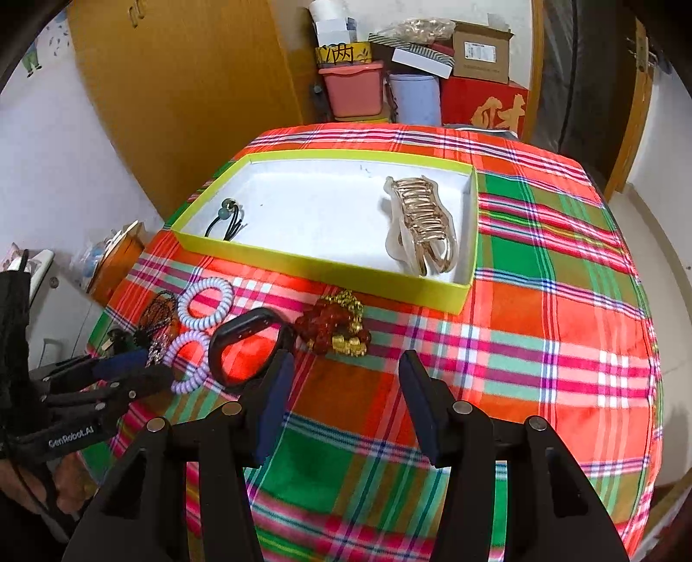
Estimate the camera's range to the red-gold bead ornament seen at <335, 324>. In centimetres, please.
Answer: 16.1 cm
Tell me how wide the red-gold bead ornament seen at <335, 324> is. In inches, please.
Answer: 1.7 in
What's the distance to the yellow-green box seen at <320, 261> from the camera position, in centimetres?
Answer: 17.2 cm
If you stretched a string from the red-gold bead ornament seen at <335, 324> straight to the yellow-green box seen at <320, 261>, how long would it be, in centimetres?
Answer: 4.2 cm
